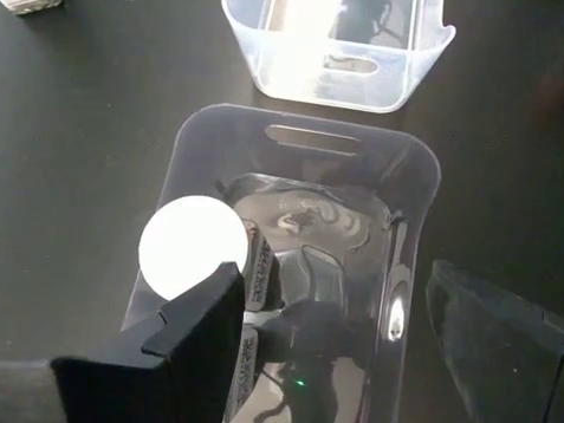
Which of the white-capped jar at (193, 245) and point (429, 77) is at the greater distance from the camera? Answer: Point (429, 77).
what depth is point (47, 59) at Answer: 33.4cm.
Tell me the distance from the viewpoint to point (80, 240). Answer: 28.8cm.
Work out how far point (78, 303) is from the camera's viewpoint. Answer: 27.5cm.
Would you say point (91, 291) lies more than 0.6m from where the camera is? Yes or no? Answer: No.
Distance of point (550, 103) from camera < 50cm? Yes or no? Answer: Yes.
